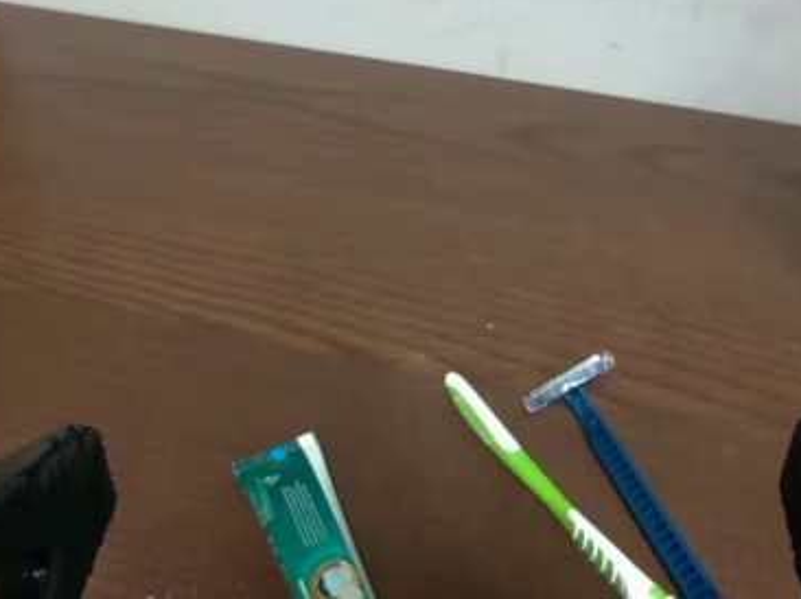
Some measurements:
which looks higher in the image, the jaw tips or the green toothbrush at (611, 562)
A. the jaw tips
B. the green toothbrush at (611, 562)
A
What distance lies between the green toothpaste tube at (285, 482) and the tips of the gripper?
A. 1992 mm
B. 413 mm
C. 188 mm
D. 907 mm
C
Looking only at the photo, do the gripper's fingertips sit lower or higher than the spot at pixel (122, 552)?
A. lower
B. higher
B
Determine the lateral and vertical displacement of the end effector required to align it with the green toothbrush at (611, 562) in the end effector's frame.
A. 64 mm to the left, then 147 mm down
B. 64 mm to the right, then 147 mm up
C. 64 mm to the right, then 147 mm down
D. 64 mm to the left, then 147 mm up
C
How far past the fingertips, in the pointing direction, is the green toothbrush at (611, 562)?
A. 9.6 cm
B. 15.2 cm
A
